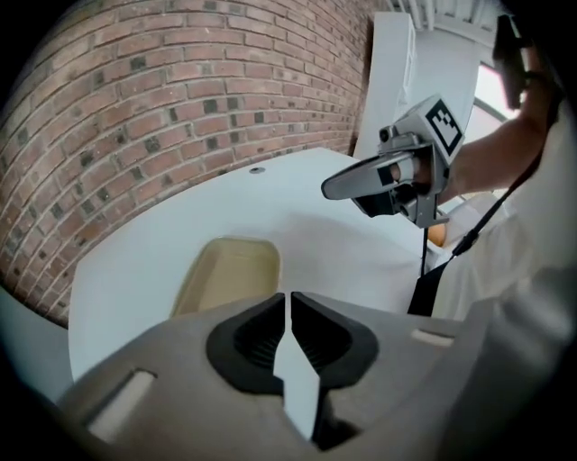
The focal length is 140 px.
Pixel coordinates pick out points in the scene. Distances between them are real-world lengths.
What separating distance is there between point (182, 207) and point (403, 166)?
1.512 ft

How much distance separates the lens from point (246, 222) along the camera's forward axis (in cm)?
27.9

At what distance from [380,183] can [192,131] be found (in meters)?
0.48

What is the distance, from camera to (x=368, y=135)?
2.988ft

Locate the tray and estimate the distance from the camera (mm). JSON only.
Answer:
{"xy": [230, 273], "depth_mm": 196}

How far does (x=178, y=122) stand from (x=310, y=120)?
1.990 ft

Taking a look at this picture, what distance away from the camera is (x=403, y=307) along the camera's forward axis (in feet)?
0.54

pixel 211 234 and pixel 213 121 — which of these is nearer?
pixel 211 234

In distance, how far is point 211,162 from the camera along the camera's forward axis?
0.40 meters

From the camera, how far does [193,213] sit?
29.5cm

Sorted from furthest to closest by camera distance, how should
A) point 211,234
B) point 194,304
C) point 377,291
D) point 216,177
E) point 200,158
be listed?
point 216,177 > point 200,158 > point 211,234 > point 377,291 > point 194,304

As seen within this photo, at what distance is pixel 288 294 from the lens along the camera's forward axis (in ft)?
0.60

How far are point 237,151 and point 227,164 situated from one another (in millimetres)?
60

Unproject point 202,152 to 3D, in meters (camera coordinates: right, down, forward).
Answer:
(-0.277, -0.245, 0.360)

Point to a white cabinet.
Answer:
(392,63)

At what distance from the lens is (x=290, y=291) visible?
0.614 ft

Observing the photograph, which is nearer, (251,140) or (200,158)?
(200,158)

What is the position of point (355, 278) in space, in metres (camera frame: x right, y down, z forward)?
(0.109, 0.082, 0.202)

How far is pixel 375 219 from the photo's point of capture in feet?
1.00
